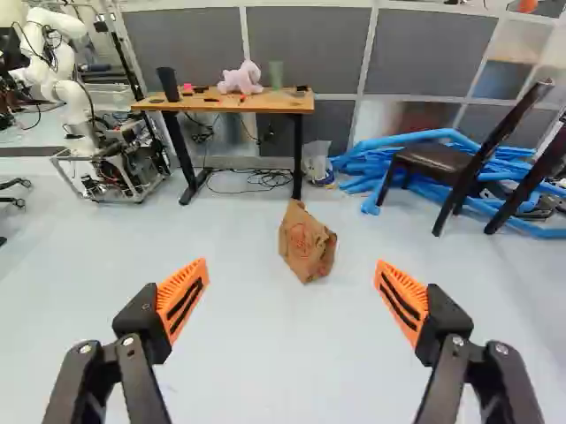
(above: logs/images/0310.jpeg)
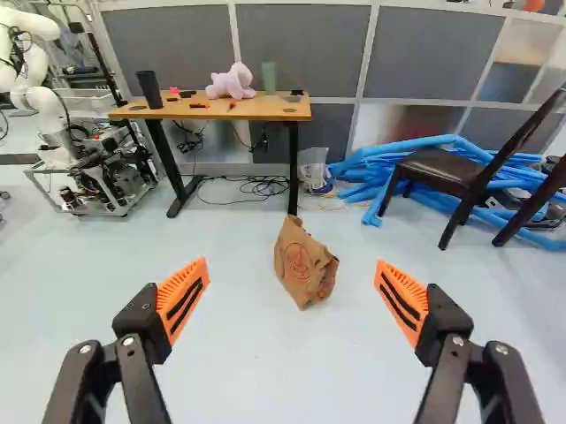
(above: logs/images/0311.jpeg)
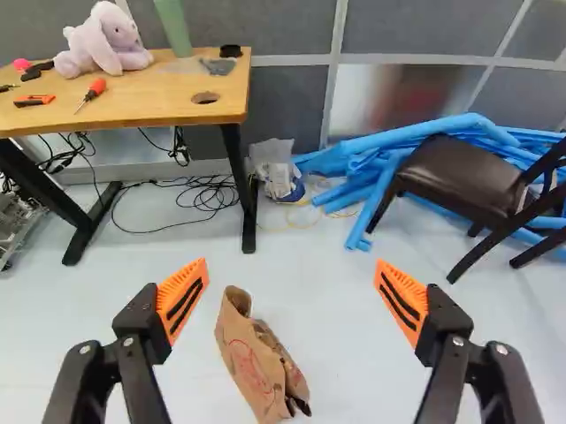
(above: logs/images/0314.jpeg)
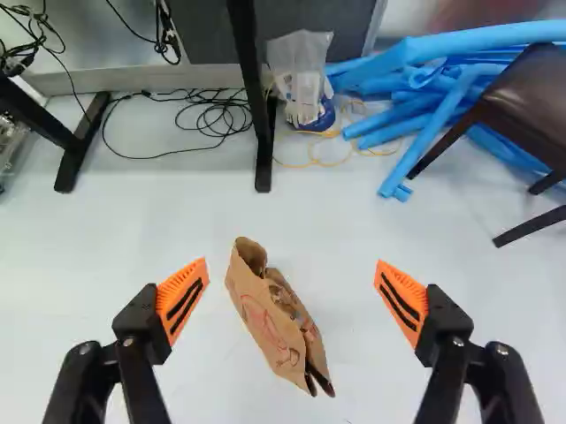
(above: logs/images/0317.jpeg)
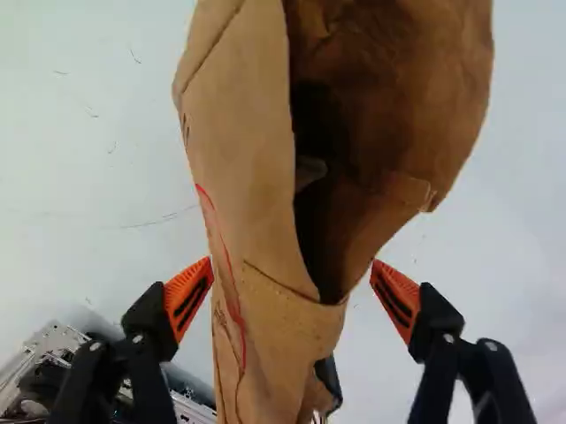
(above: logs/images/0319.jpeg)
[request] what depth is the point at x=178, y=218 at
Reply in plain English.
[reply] The camera sees the point at x=178, y=218 at a depth of 0.38 m.
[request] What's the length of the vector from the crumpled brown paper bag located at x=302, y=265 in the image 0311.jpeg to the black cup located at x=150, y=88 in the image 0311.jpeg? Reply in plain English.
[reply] The distance separating the crumpled brown paper bag located at x=302, y=265 in the image 0311.jpeg and the black cup located at x=150, y=88 in the image 0311.jpeg is roughly 1.19 m.
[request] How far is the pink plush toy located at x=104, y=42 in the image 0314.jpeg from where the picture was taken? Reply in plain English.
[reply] Measured from the camera, the pink plush toy located at x=104, y=42 in the image 0314.jpeg is 0.60 m away.
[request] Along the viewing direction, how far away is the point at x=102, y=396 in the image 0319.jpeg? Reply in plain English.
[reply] In camera coordinates, the point at x=102, y=396 in the image 0319.jpeg has a depth of 0.10 m.
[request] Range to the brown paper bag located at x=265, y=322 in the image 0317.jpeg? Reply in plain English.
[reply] The distance from the camera to the brown paper bag located at x=265, y=322 in the image 0317.jpeg comes out to 0.54 m.
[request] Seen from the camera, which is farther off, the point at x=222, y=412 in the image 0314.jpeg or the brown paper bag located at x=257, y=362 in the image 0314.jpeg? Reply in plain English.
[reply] Of the point at x=222, y=412 in the image 0314.jpeg and the brown paper bag located at x=257, y=362 in the image 0314.jpeg, the one sitting further away is the point at x=222, y=412 in the image 0314.jpeg.
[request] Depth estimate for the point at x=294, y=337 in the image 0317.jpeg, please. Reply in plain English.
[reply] From the look of it, the point at x=294, y=337 in the image 0317.jpeg is 0.47 m from the camera.
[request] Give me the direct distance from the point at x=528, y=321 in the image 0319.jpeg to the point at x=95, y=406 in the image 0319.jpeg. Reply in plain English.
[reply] In the real scene, the point at x=528, y=321 in the image 0319.jpeg and the point at x=95, y=406 in the image 0319.jpeg are separated by 0.81 m, point to point.
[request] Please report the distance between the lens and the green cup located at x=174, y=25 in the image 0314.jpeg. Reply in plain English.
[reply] The z-distance from the camera to the green cup located at x=174, y=25 in the image 0314.jpeg is 0.69 m.
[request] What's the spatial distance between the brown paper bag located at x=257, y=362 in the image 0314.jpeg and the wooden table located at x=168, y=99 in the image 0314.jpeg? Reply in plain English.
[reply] Measured in 3D, the distance from the brown paper bag located at x=257, y=362 in the image 0314.jpeg to the wooden table located at x=168, y=99 in the image 0314.jpeg is 0.76 m.
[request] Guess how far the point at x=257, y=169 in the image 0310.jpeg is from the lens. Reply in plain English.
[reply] Seen from the camera, the point at x=257, y=169 in the image 0310.jpeg lies at a depth of 2.08 m.
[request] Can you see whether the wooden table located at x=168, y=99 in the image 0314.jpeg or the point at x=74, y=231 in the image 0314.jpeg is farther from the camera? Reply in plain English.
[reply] Checking the wooden table located at x=168, y=99 in the image 0314.jpeg against the point at x=74, y=231 in the image 0314.jpeg, the farther from the camera turns out to be the point at x=74, y=231 in the image 0314.jpeg.
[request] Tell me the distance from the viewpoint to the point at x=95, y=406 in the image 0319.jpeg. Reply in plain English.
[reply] From the lens, the point at x=95, y=406 in the image 0319.jpeg is about 0.08 m away.
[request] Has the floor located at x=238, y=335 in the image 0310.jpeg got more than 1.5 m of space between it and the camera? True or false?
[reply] false
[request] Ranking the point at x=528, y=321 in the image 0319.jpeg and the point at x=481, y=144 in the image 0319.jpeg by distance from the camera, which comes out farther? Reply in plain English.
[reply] Between the point at x=528, y=321 in the image 0319.jpeg and the point at x=481, y=144 in the image 0319.jpeg, the greater distance from the camera belongs to the point at x=528, y=321 in the image 0319.jpeg.
